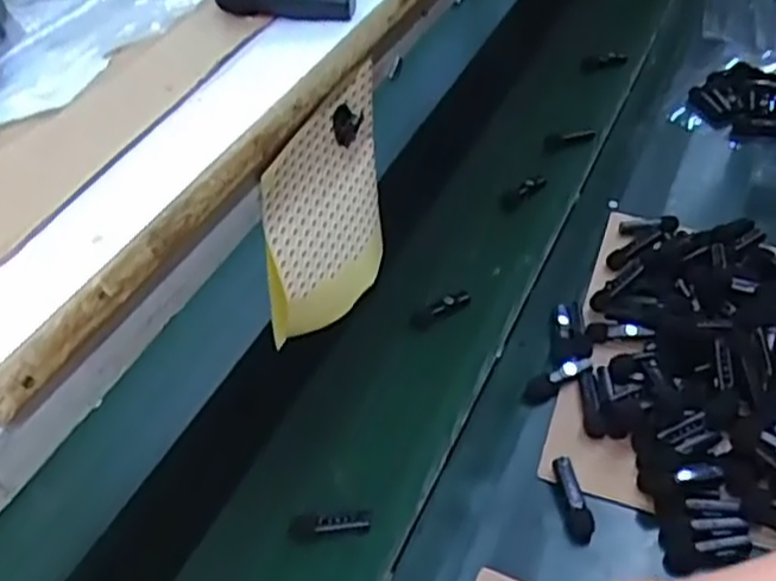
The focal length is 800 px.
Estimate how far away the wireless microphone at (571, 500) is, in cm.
66.5
